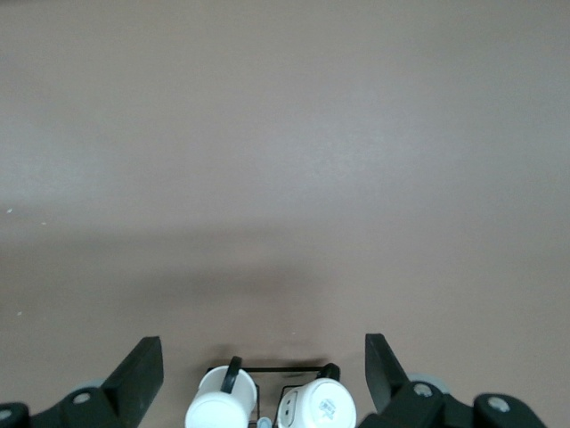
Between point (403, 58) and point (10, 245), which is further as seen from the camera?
point (10, 245)

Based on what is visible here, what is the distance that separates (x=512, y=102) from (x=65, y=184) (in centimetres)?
78.2

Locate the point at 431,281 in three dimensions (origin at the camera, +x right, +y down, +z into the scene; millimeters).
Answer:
(255, 117, 607)

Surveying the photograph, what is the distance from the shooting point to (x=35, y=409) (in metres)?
0.639

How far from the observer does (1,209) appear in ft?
1.988

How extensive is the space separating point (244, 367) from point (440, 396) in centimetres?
58.7

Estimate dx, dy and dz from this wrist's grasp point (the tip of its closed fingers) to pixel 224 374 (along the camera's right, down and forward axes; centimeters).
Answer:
(-8.6, 18.9, 37.1)

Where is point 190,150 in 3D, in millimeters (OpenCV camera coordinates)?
(-167, -112, 592)

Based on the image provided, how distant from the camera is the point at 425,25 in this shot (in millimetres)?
567

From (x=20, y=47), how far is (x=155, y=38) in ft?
0.753

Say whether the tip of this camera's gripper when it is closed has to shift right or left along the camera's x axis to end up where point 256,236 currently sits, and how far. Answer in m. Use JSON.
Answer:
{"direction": "left", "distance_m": 0.044}

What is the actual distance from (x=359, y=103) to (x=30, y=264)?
0.647 metres

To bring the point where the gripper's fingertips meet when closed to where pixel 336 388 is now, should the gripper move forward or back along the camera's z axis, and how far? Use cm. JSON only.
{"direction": "forward", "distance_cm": 33.8}

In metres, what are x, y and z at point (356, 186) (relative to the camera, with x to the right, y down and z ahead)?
(0.119, -0.049, 0.594)

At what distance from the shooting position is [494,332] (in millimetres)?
614

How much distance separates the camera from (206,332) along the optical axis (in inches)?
24.49

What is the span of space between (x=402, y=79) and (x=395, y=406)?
576 mm

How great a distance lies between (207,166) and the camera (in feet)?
1.949

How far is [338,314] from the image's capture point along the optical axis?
615 mm

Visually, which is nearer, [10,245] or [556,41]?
[556,41]

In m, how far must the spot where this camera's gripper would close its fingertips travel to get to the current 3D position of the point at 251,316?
0.473

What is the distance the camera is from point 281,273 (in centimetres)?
61.0

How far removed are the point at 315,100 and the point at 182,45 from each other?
24.2 cm

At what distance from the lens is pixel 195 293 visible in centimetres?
61.5
